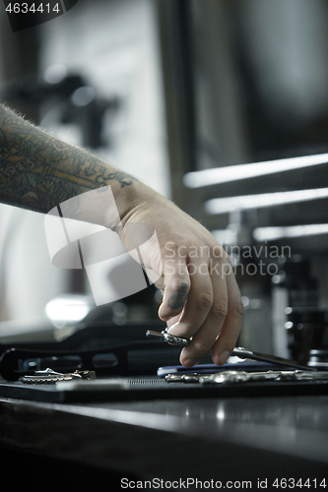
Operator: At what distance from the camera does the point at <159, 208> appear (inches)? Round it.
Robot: Around 27 in
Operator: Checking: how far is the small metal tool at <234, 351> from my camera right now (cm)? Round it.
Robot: Around 66 cm
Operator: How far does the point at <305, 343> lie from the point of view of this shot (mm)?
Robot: Around 855 mm
